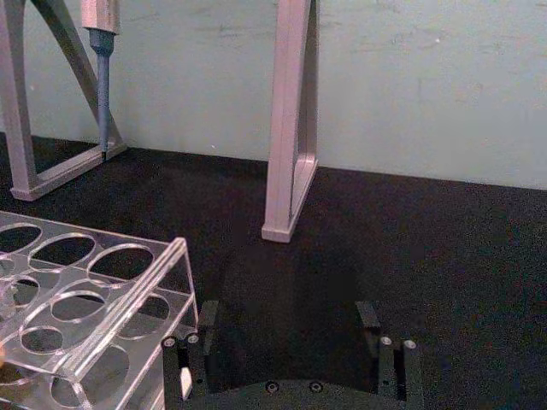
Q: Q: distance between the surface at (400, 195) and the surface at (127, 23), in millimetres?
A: Roughly 392 millimetres in a straight line.
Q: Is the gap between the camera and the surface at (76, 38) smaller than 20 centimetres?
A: nope
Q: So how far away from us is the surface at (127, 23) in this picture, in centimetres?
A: The surface at (127, 23) sits about 42 centimetres away.
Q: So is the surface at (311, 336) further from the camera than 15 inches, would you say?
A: nope
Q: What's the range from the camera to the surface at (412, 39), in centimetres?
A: Looks like 35 centimetres.
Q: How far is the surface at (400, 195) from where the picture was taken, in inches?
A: Approximately 15 inches.
